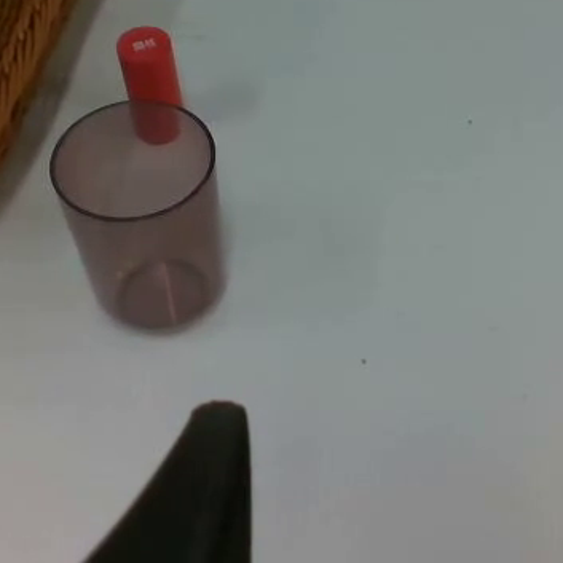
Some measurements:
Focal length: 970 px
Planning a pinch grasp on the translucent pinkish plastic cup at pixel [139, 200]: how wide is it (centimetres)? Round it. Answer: 6
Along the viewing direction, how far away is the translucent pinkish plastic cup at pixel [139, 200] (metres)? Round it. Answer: 0.47
